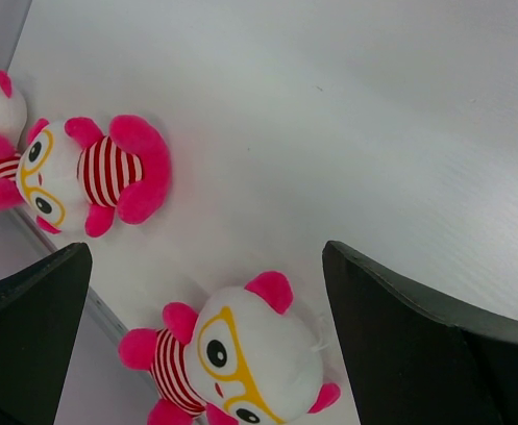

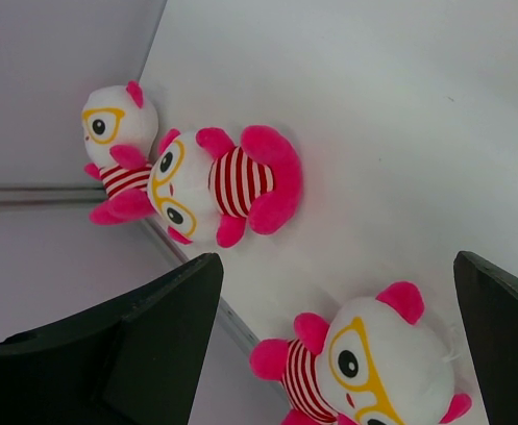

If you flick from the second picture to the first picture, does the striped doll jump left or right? left
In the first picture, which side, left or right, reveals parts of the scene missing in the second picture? right
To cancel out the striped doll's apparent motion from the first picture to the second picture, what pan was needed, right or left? right
